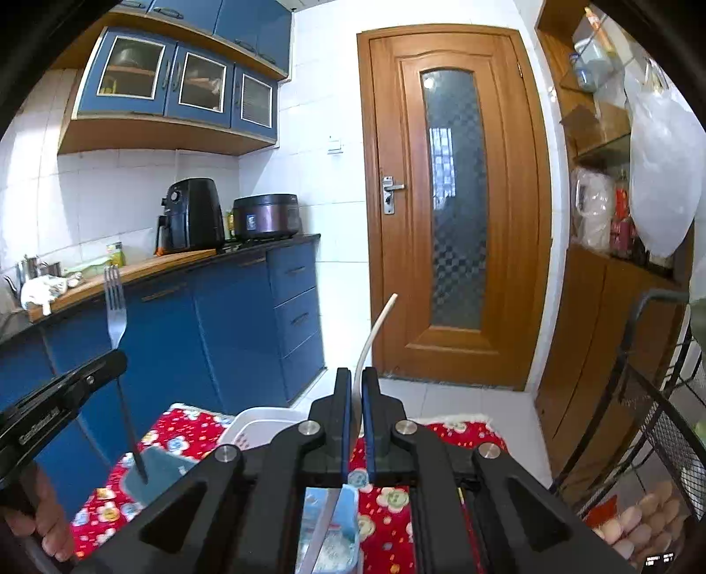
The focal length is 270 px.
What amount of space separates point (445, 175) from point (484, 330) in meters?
0.75

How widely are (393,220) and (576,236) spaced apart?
2.666ft

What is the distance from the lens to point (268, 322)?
1047 mm

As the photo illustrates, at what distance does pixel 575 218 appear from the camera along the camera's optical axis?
2.400 feet

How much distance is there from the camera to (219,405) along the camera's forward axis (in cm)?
79.6

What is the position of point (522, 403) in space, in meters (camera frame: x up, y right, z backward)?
(-0.488, 0.850, -1.114)

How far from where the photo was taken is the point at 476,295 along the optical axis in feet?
3.87

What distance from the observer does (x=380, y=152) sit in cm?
110.2

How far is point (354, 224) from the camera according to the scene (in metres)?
1.27

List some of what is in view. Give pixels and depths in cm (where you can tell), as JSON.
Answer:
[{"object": "grey-blue tray", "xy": [163, 473], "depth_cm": 16.7}, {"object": "red flowered cloth", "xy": [463, 437], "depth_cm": 33.2}, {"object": "wooden door", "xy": [455, 199], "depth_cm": 107.2}, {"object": "white plastic fork", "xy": [375, 331]}, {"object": "black wire rack", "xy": [653, 398]}, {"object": "white basket", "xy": [260, 424], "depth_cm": 31.2}]

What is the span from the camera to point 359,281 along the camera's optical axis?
1.36 m

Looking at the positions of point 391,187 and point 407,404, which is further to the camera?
point 407,404

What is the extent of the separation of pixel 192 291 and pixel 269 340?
0.44m

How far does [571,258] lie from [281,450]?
1.16 metres

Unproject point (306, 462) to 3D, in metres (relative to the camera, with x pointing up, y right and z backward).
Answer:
(-0.045, -0.014, -0.069)

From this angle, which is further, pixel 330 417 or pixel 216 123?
pixel 216 123

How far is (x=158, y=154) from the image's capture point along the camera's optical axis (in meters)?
0.85
